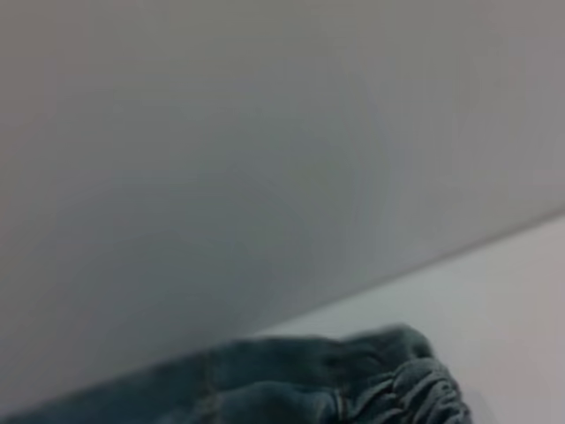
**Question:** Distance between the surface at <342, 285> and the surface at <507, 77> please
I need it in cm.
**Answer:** Approx. 17.9 cm.

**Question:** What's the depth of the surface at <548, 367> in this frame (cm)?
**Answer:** Approx. 30.9 cm.

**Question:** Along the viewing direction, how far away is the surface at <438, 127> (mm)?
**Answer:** Approx. 291 mm.

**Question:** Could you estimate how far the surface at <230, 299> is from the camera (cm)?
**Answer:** Approx. 36.9 cm.

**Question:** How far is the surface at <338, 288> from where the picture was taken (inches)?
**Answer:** Approx. 15.3 in.

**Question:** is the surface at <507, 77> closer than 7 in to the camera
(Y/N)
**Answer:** N.

